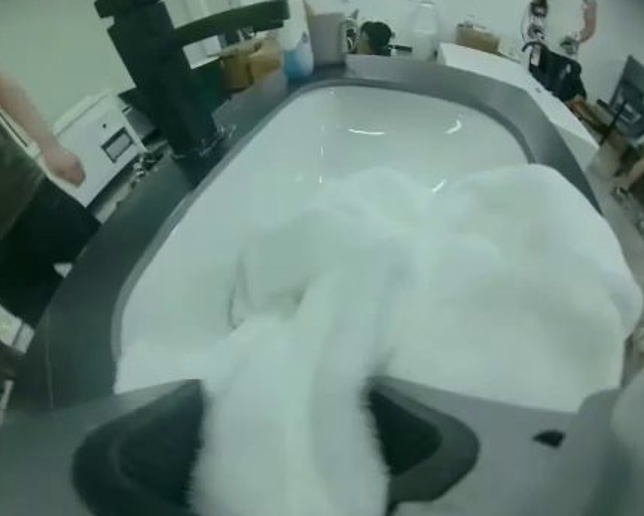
More than 13 centimetres between the camera and the point at (241,119)? Yes or no? -> Yes.
What depth would a depth sensor at the camera report for the point at (162,277) in cm? Just the number. -> 15.3
Looking at this photo, what's the depth of the point at (78,299) in cm? Just the number. -> 13.3
How far does the camera sit from the point at (400,113) in cm? Just the number. -> 27.6
From the camera, how far is the point at (109,354) in cm? Just the number. -> 11.3
How far away from the viewer does the point at (266,173) sit in cm? Just the number. -> 22.4
From this vantage point, how far off is the point at (81,299) in cm? Just the number. -> 13.3
How far is the point at (241,119) away from the point at (109,354) in cm? Just the number. -> 29.5
